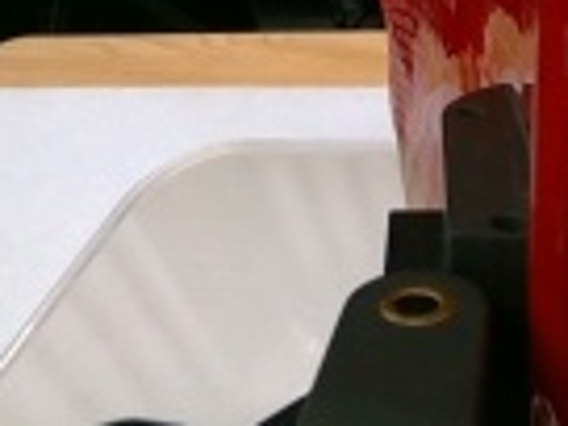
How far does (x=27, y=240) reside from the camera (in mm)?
393

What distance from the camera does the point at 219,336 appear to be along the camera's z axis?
0.25 m

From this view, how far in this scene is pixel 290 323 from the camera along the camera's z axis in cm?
26.2

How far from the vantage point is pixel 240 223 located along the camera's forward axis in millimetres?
238

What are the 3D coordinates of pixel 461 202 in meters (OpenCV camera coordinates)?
(0.018, -0.001, 0.090)

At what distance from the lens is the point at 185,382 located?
24.1cm

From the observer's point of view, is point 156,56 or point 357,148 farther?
point 156,56

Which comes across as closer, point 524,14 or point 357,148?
point 524,14

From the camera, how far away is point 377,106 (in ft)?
1.25

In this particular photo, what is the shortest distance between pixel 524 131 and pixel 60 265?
0.30 m

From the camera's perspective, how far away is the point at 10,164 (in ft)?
1.44

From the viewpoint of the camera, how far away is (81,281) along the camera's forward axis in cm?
21.6

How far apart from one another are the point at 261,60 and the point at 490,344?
39.3 centimetres

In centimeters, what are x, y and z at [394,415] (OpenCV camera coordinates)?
(0.8, 1.4, 6.4)

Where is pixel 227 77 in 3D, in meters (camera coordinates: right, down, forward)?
(-0.026, -0.066, 0.448)

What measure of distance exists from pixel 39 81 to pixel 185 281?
1.013ft

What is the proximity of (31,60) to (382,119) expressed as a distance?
253 mm

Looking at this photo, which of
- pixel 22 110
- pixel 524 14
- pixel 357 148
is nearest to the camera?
pixel 524 14

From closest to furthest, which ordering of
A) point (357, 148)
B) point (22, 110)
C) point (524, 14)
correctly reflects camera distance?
1. point (524, 14)
2. point (357, 148)
3. point (22, 110)

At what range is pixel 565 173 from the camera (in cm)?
6.3

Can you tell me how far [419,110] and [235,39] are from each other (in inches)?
13.52

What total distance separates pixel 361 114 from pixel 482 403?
32.2 centimetres
